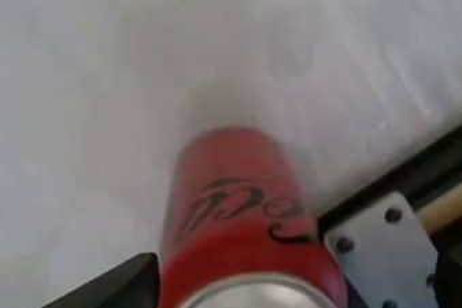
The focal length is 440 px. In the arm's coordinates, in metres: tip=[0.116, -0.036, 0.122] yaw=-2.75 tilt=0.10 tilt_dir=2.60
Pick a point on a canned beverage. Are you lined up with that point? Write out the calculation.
Canned beverage: pixel (254, 286)
Going straight down, the gripper lands at: (288, 215)
Gap right in the image ~ -0.012 m
Gap up in the image ~ -0.005 m
Image right, in the arm's axes = (cos(yaw), sin(yaw)) = (cos(-2.75), sin(-2.75)) = (-0.924, -0.382)
Image up, in the arm's axes = (-sin(yaw), cos(yaw)) = (0.382, -0.924)
Move = gap right * image right + gap up * image up = -0.012 * (-0.924, -0.382) + (-0.005) * (0.382, -0.924) = (0.009, 0.009) m
Target = tip + move = (0.116, -0.036) + (0.009, 0.009) = (0.125, -0.027) m
Length of the move = sqrt(0.009**2 + 0.009**2) = 0.013 m
Lined up (within 0.02 m)? 0.013 < 0.02, so yes
